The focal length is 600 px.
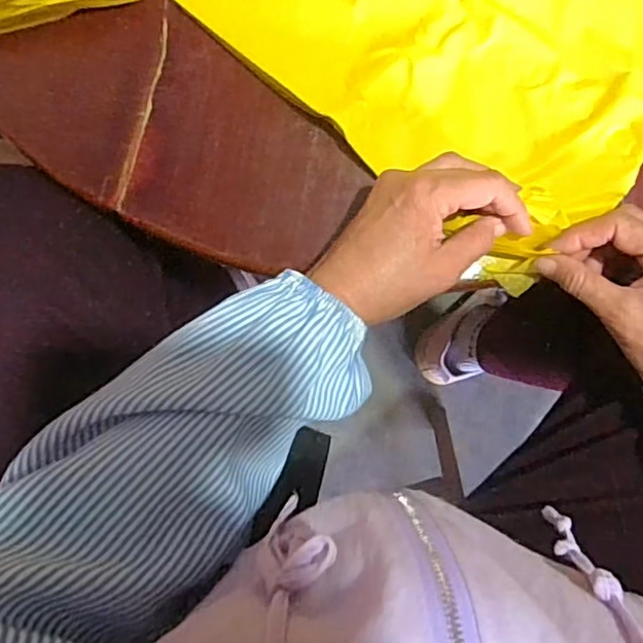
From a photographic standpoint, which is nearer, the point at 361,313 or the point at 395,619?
the point at 395,619

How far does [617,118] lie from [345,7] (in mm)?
204

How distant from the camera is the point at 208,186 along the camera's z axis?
1.307ft

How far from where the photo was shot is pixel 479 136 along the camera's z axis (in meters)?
0.39

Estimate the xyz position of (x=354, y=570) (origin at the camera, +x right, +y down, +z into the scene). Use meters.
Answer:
(0.014, 0.088, 0.237)

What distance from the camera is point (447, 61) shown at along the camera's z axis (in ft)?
1.25

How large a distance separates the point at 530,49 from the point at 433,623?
0.35 metres

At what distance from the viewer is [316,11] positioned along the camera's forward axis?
384 millimetres

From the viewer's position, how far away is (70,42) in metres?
0.40

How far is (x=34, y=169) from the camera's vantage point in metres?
0.41

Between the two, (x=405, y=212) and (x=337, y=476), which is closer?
(x=405, y=212)

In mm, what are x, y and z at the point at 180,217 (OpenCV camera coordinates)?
(-89, -70, 398)

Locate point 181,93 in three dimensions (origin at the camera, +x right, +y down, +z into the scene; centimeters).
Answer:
(-9.2, -15.3, 39.6)

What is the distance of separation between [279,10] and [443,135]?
14.0 cm

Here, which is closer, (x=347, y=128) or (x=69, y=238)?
(x=347, y=128)

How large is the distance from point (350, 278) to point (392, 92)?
142 mm

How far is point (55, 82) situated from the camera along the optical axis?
0.40 m

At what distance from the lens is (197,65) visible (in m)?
0.39

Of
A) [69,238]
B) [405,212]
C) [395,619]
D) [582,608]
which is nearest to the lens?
[395,619]

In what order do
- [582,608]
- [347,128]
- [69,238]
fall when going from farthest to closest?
1. [69,238]
2. [347,128]
3. [582,608]

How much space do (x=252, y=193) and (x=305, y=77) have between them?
84 mm

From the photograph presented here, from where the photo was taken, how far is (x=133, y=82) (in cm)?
39.7
